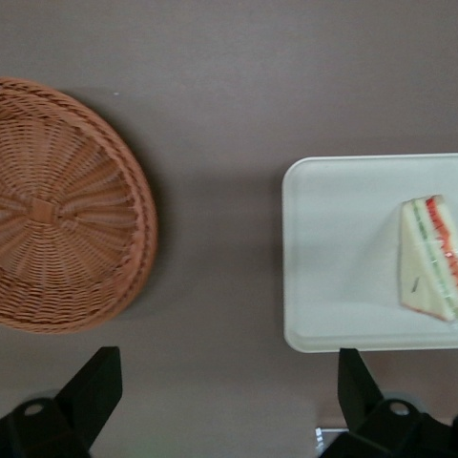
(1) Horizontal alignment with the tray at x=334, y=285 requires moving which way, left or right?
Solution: right
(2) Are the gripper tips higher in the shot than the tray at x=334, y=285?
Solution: no
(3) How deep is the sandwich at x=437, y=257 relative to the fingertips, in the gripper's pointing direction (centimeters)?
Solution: 24.8 cm
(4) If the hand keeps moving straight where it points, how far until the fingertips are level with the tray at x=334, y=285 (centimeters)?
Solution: 31.7 cm
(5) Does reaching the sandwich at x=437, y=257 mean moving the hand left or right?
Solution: right
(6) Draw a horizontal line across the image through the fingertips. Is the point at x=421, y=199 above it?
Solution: yes
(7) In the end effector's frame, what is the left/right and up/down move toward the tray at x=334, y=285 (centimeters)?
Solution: right: 11.2 cm, down: 6.9 cm
